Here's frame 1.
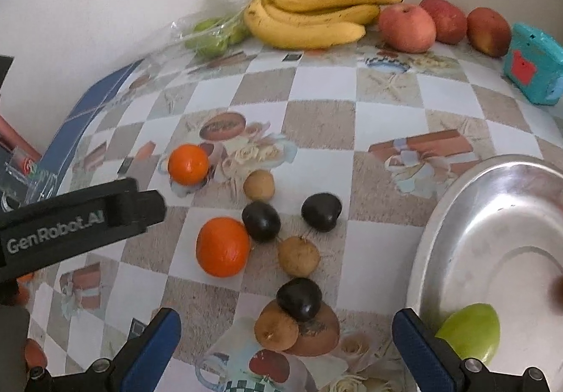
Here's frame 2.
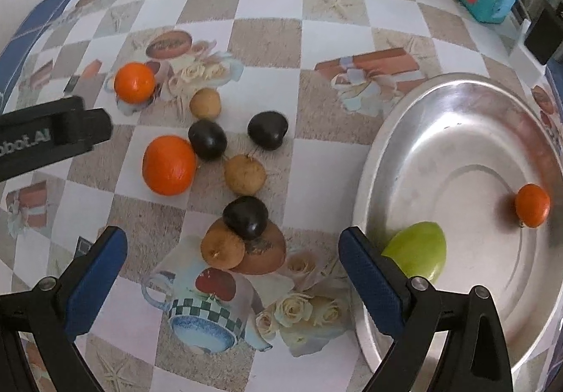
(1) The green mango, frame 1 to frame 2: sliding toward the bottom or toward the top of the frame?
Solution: toward the top
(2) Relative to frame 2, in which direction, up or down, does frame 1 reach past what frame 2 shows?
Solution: up
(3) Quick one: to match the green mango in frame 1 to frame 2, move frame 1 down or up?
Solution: up
